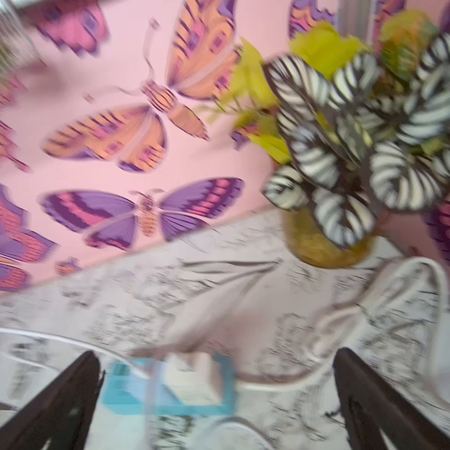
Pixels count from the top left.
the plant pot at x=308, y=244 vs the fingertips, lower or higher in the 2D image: Higher
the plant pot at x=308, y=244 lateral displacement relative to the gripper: Right: 136mm
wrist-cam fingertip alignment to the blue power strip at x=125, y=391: Left: 108mm, down: 213mm
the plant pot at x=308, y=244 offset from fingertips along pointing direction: 263mm
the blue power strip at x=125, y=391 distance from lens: 298mm
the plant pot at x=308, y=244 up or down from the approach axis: Down
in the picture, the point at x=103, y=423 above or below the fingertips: Below
